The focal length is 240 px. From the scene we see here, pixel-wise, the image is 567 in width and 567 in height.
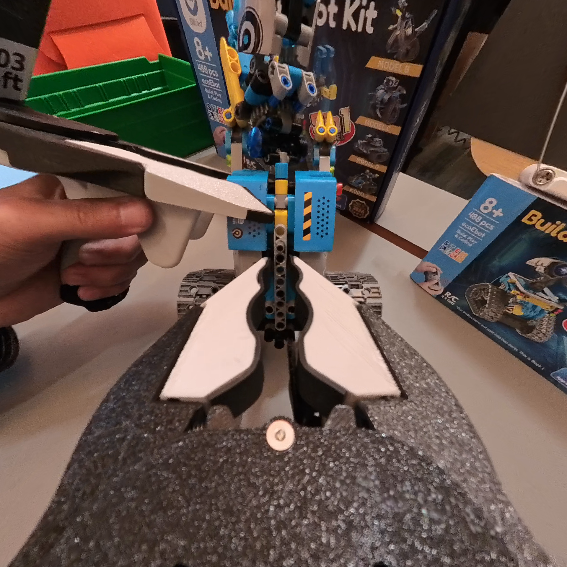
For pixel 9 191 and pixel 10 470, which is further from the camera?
pixel 10 470

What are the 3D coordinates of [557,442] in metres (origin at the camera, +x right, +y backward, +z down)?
(0.224, -0.194, 0.130)

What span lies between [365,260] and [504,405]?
0.191 meters

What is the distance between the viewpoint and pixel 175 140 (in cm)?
41.4

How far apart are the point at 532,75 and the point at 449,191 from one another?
66.36 inches

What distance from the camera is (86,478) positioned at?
48mm

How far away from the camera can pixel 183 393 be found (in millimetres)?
64

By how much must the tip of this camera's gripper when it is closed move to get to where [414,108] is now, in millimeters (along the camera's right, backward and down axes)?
(122, -69, -147)

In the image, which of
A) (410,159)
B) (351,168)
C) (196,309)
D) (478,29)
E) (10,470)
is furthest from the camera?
(410,159)

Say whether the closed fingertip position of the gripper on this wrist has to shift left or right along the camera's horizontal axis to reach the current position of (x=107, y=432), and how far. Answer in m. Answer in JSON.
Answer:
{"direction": "left", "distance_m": 0.040}

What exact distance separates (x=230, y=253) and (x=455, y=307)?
27.1 centimetres

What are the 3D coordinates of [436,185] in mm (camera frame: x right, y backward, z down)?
(1017, -1580, -652)

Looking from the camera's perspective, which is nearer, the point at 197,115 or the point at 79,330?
the point at 79,330

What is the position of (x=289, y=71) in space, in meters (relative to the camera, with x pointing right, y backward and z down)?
(0.003, -0.122, -0.109)

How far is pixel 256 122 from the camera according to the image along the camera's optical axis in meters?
0.137

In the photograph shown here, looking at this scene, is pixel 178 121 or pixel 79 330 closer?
pixel 79 330

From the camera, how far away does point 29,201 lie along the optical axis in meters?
0.118

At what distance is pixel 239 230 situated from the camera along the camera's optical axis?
13.9cm

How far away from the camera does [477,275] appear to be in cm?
23.3

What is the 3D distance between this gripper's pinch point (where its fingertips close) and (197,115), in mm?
409

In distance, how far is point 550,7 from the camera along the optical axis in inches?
6.63

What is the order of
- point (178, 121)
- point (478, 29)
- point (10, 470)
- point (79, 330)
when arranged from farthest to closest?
point (478, 29) → point (178, 121) → point (79, 330) → point (10, 470)

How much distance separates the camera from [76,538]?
0.039 meters

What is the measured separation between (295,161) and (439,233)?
0.291m

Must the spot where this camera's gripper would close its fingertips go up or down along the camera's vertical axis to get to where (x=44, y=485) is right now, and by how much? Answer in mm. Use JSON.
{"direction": "down", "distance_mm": 161}

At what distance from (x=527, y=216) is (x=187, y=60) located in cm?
94.1

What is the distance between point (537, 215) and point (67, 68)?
2.350 ft
